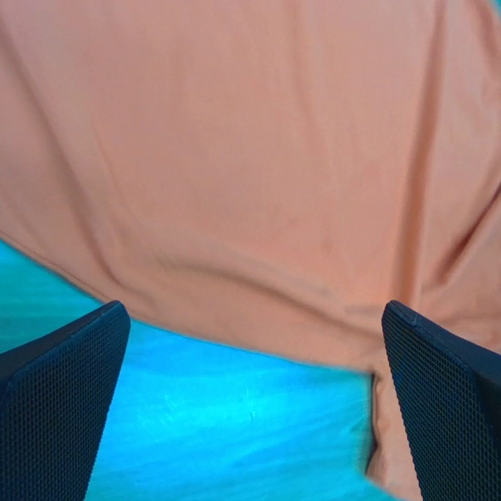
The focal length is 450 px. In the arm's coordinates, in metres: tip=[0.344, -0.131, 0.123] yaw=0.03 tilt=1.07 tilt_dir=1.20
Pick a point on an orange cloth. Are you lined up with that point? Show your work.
Orange cloth: pixel (267, 164)
Going straight down, the gripper lands at: (140, 304)
Error right in the picture: about 0.080 m
Error up in the picture: about 0.087 m
Picture right, in the arm's axes = (cos(yaw), sin(yaw)) = (cos(0.03), sin(0.03)) = (1.000, 0.030)
Picture up, in the arm's axes = (-sin(yaw), cos(yaw)) = (-0.030, 1.000)
Move = error right * picture right + error up * picture up = 0.080 * (1.000, 0.030) + 0.087 * (-0.030, 1.000) = (0.077, 0.089) m
Goal = tip + move = (0.344, -0.131) + (0.077, 0.089) = (0.421, -0.042) m
Length of the move = sqrt(0.077^2 + 0.089^2) = 0.118 m
Lined up (within 0.02 m)? 0.118 >= 0.02, so no
